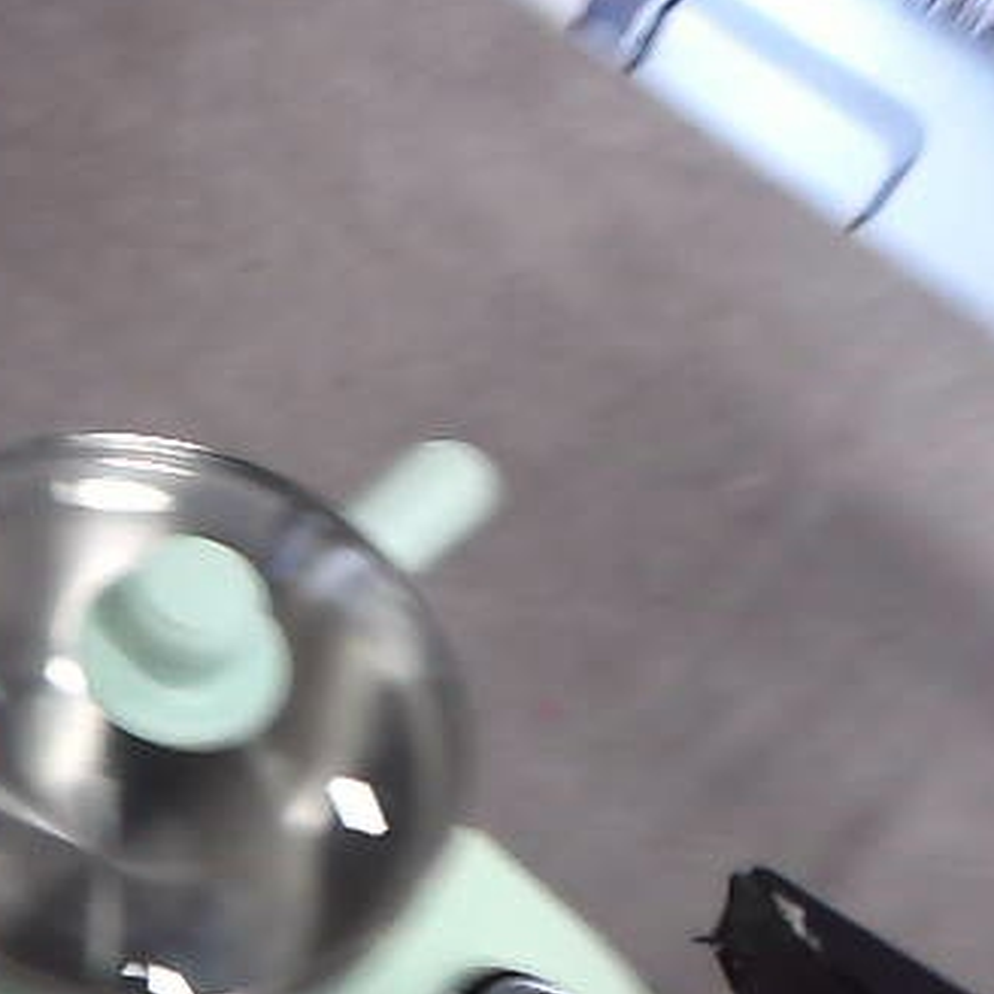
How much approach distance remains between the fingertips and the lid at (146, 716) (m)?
The lid at (146, 716): 0.17 meters.
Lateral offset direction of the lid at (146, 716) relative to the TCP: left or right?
I'd say left.
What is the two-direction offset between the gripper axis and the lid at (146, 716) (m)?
Move the gripper 0.04 meters left and 0.06 meters down.
